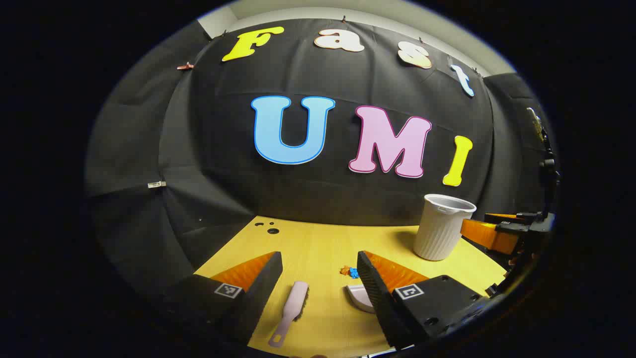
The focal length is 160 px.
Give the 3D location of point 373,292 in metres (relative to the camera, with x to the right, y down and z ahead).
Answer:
(0.040, 0.089, 0.081)

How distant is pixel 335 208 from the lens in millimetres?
692

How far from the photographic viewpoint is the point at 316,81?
0.49m

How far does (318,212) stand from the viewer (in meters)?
0.70

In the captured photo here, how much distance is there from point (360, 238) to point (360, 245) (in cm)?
6.0

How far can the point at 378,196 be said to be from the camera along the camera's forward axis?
2.163 feet

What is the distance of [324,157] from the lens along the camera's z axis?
0.60 meters

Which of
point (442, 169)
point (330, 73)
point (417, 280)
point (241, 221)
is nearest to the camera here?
point (417, 280)

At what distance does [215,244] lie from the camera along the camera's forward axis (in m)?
0.55

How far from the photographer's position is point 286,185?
0.65 meters

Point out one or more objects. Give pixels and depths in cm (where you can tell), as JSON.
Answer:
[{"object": "broom", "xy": [292, 311]}, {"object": "tabletop", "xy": [318, 243], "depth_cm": 58.3}, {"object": "trash", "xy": [352, 271], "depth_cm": 41.1}]

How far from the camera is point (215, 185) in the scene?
646 millimetres

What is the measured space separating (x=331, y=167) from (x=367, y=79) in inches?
17.25

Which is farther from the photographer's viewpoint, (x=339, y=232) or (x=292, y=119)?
(x=339, y=232)

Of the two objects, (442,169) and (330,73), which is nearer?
(330,73)

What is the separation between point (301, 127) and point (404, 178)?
1.602ft

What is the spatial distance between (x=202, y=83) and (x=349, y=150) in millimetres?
778

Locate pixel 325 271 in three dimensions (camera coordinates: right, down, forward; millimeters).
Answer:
(24, 316, 419)
